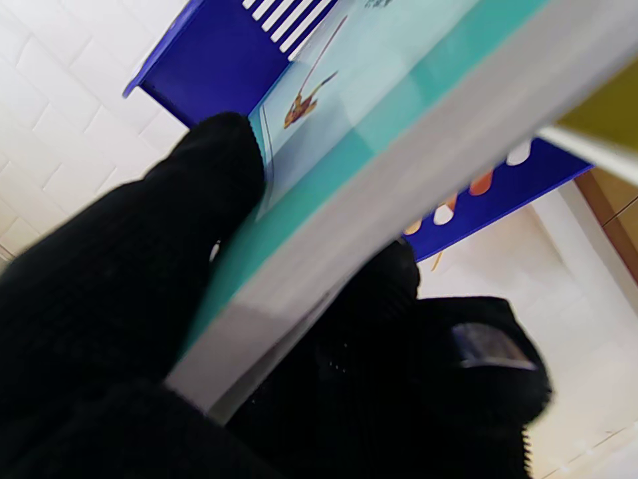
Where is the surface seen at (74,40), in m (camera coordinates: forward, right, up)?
(0.451, -0.311, 0.253)

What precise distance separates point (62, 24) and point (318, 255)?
572 mm

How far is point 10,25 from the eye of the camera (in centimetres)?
44.8

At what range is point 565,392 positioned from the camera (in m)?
0.613

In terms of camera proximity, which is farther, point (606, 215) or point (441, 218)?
point (606, 215)

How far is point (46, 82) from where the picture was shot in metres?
0.463

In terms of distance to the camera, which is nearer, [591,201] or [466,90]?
[466,90]

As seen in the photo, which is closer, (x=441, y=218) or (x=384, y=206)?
(x=384, y=206)

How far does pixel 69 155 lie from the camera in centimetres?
48.5

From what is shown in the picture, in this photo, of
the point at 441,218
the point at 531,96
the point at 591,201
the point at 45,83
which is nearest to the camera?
the point at 531,96

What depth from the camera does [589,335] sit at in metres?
0.595

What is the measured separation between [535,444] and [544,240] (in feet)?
1.206

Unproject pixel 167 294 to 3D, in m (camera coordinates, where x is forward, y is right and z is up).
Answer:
(0.066, -0.028, -0.010)

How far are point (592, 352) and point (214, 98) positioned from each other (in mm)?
687

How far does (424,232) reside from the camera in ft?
0.692

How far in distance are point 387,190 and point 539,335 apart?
652 mm

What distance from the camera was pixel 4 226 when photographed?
510mm

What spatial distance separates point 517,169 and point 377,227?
165mm

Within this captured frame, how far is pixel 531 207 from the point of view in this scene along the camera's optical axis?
54.8cm

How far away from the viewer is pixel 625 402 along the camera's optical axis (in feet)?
2.001

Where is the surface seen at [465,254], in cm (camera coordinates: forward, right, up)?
(55.3, 21.8, -2.3)

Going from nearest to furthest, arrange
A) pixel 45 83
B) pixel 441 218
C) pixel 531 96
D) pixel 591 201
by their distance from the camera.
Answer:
pixel 531 96, pixel 441 218, pixel 45 83, pixel 591 201

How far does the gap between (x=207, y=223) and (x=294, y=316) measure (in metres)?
0.029
